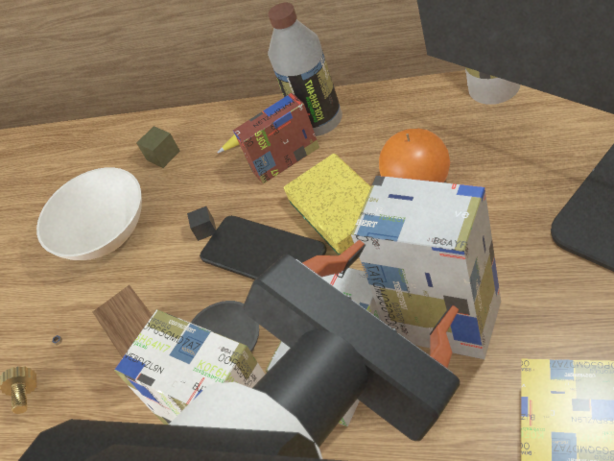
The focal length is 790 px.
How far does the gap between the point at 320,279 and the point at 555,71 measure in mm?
379

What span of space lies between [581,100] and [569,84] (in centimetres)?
1.9

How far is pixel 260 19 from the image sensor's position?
3.913 ft

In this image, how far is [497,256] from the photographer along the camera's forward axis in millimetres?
805

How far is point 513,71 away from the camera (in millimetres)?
773

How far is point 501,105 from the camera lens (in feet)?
3.060

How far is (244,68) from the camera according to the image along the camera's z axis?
1.275 m

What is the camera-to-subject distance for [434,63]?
122.3cm

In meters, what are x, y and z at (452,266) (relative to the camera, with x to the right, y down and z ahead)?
(0.116, 0.029, 0.633)

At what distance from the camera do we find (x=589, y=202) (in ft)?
2.639

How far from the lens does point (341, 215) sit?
855 millimetres

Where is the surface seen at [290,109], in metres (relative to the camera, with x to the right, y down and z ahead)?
(-0.020, -0.139, 0.911)

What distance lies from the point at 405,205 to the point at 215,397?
0.315 m

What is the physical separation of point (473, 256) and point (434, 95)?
1.251 feet

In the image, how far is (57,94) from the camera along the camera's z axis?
1.373 m

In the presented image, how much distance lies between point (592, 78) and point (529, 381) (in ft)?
0.897

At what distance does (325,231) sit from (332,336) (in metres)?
0.408

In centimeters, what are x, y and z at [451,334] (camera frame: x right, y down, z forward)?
(13.1, 9.5, 72.3)
